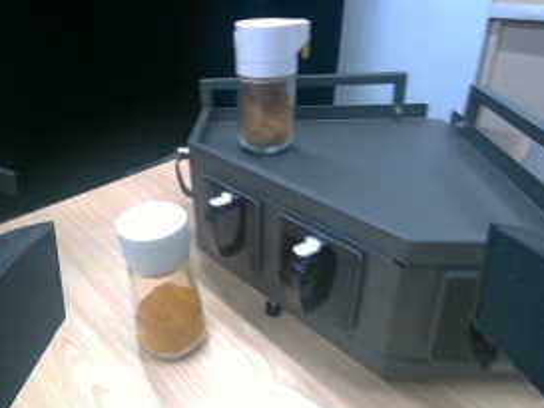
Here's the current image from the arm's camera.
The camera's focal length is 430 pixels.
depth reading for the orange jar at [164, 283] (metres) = 0.35
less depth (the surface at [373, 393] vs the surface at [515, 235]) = surface at [515, 235]
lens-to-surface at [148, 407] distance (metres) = 0.34
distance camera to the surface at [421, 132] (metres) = 0.57
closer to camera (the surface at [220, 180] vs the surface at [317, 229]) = surface at [317, 229]
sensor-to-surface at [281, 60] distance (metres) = 0.44
